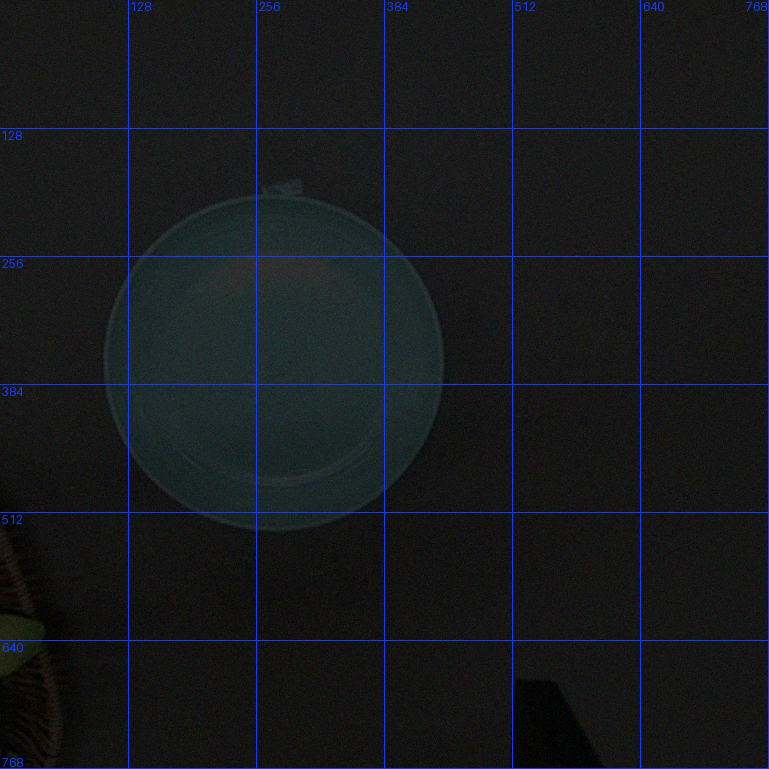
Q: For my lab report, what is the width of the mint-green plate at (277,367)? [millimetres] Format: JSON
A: {"answer_mm": 197}
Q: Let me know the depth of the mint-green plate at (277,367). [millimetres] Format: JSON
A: {"answer_mm": 517}
